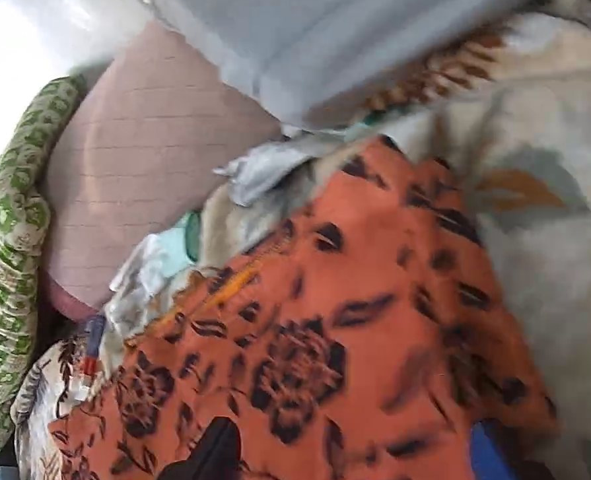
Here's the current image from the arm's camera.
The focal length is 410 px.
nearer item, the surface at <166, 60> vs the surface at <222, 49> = surface at <222, 49>
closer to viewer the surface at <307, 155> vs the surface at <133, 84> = surface at <307, 155>
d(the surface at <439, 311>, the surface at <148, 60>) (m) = 0.43
